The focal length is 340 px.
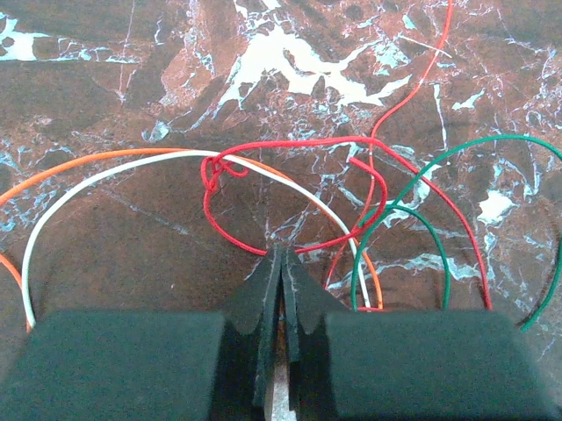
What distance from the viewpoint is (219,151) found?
0.508 feet

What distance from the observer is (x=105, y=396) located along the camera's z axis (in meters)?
0.029

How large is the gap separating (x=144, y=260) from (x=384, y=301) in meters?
0.106

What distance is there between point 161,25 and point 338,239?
0.130 meters

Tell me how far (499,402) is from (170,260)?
134mm

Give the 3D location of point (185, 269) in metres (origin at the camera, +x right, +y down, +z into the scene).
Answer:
(-0.041, 0.025, 0.145)

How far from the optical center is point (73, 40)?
153 mm

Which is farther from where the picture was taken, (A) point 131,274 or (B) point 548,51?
(B) point 548,51

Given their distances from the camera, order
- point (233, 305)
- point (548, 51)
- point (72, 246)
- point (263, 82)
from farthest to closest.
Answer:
point (548, 51), point (263, 82), point (72, 246), point (233, 305)

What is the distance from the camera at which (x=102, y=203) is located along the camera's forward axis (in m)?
0.145

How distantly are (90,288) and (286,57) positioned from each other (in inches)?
5.38

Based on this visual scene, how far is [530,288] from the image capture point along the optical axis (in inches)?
6.56

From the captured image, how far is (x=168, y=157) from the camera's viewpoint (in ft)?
0.497

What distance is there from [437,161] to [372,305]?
0.072 metres

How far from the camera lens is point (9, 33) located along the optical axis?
0.492ft

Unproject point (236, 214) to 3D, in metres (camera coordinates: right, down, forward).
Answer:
(-0.020, 0.001, 0.152)

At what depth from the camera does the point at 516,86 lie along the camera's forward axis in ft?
0.603

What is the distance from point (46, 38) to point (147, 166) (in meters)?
0.074

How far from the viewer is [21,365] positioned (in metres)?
0.030

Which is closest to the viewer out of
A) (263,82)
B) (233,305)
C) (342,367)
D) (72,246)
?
(342,367)

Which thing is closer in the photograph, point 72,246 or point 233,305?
point 233,305

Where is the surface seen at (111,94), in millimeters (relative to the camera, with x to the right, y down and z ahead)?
(-76, -52, 152)

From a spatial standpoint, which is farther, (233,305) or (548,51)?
(548,51)
